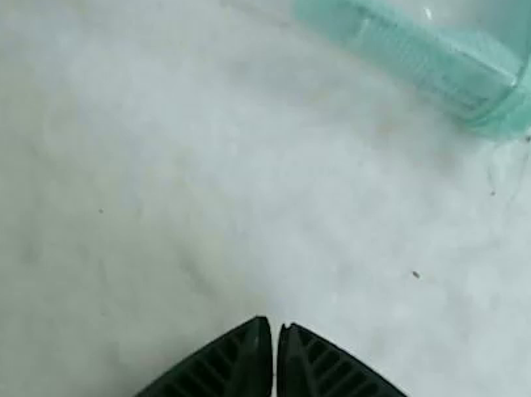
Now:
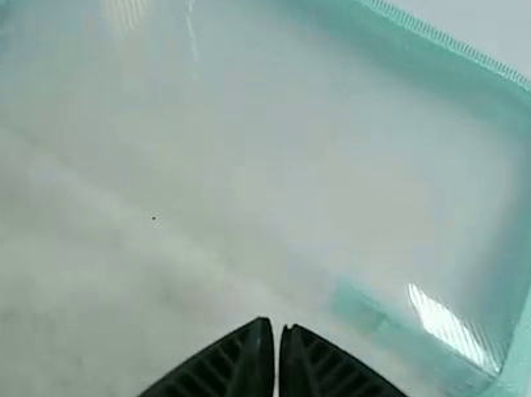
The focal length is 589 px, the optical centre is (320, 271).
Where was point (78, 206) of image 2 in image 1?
out of view
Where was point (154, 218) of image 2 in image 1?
out of view
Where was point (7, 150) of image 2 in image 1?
out of view
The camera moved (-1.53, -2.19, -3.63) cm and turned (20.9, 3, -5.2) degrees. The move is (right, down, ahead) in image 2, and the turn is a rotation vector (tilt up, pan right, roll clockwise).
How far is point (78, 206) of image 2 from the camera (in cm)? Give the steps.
In image 1: out of view, so can't triangulate
Estimated depth ≈ 20.8 cm
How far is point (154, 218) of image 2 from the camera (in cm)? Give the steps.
In image 1: out of view, so can't triangulate
Estimated depth ≈ 21.1 cm
